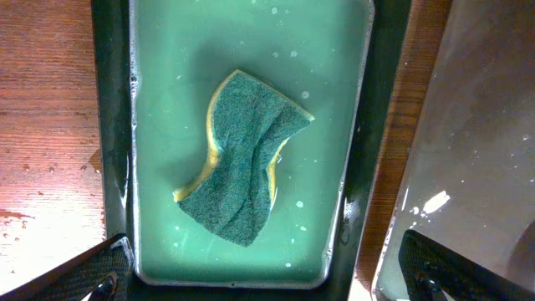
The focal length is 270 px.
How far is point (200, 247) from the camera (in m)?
0.240
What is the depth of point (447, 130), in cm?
23.5
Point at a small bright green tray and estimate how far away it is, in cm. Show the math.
Location: (159, 50)
Edges: (132, 144), (350, 144)
Size in pixels = 350 - 132 = 218 px
True size: about 17.6 cm
Distance from the camera = focal length * true size / size in pixels = 270 * 17.6 / 218 = 21.8 cm
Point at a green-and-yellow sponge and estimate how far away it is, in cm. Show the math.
Location: (242, 159)
Edges: (206, 229), (273, 87)
Size in pixels = sqrt((273 - 206)^2 + (229 - 87)^2) = 157 px
True size: about 11.8 cm
Distance from the camera = focal length * true size / size in pixels = 270 * 11.8 / 157 = 20.3 cm
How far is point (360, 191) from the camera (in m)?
0.220
